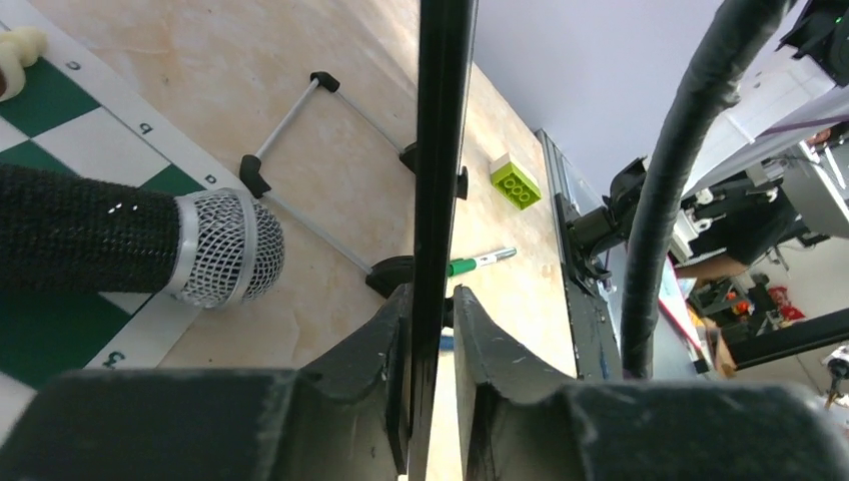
Question: After going 0.02 m forward, am I still short of the microphone @ (98, 235)? Return JSON.
Answer: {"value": false}

Question: In this image, is the black bar @ (447, 32) less than 0.047 m from the tips of the fingers? Return JSON.
Answer: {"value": false}

Question: Estimate how far the microphone @ (98, 235) sits to the left or right of the gripper tips. Report lengths in m. A rough figure will do. Return JSON. Use signs: + is left.
Answer: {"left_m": 0.11}

